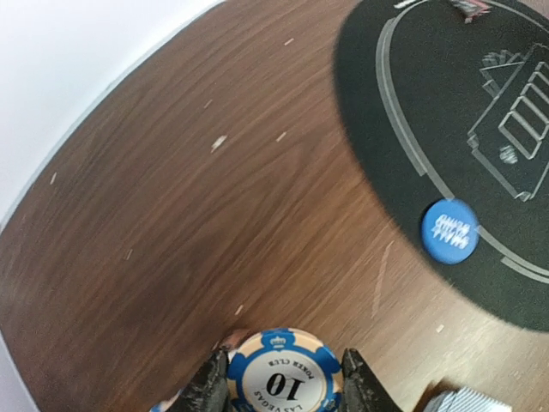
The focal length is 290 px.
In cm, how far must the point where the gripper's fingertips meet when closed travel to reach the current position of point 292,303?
11.0

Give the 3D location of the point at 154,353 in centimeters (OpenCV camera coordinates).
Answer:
(-10.4, 11.3, 20.2)

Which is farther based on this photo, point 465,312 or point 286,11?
point 286,11

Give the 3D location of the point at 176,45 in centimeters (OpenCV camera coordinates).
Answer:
(-12.9, -20.6, 29.5)

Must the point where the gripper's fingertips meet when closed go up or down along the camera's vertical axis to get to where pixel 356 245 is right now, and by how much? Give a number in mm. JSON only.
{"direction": "up", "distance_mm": 30}

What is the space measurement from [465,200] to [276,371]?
20.3 centimetres

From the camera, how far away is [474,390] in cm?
16.5

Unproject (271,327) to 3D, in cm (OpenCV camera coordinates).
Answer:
(-0.8, 8.2, 20.0)

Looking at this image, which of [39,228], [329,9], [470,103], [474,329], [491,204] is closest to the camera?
[474,329]

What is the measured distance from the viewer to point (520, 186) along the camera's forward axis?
0.659 feet

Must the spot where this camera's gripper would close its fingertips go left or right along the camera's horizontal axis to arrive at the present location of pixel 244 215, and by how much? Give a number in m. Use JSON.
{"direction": "left", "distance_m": 0.030}

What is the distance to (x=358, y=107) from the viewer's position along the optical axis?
0.780 ft

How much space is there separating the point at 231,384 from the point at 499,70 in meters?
0.375

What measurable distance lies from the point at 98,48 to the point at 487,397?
51.1cm

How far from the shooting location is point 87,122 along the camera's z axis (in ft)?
0.917

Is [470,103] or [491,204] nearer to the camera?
[491,204]

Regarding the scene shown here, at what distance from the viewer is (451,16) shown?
26.4cm

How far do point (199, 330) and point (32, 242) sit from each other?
235 millimetres

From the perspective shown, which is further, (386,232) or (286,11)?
(286,11)

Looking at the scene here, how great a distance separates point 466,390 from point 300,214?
0.187m

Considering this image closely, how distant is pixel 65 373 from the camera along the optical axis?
20.2cm

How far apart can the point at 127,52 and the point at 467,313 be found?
0.453 meters

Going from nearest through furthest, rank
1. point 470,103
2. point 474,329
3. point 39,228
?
point 474,329, point 470,103, point 39,228

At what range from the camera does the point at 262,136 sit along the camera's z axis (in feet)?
0.794

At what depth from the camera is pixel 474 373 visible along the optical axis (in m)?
0.169

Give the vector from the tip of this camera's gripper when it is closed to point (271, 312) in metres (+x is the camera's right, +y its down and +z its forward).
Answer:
(-0.009, 0.019, 0.109)

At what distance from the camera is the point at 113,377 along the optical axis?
0.199m
